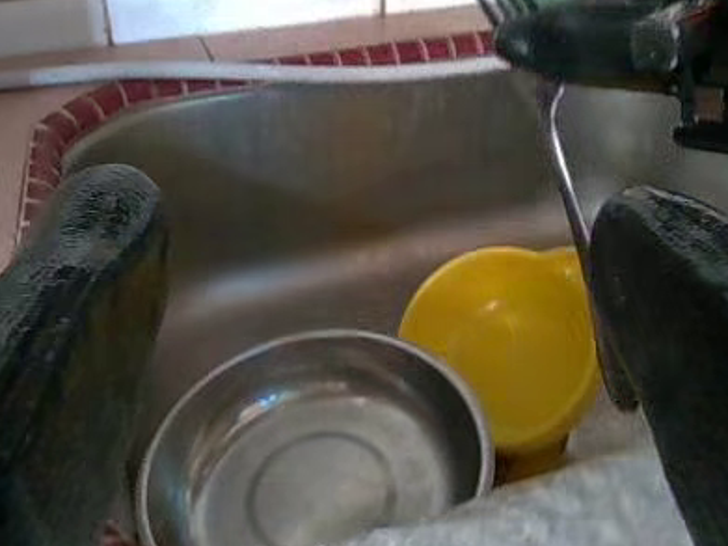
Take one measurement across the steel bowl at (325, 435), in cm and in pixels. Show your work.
Real size ≈ 16.4 cm
Edge pixels: (138, 487), (474, 395)
Size in the image = √((474 - 138)² + (487 - 395)²) = 348 px
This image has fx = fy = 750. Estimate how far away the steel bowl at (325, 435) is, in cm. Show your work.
Depth = focal length × real size / size in the image = 750 × 16.4 / 348 = 35.3 cm
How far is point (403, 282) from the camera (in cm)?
51.0
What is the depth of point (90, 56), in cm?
47.3
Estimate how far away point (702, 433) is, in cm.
7.7
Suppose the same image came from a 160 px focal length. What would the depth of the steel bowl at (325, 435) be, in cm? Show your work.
Depth = focal length × real size / size in the image = 160 × 16.4 / 348 = 7.5 cm
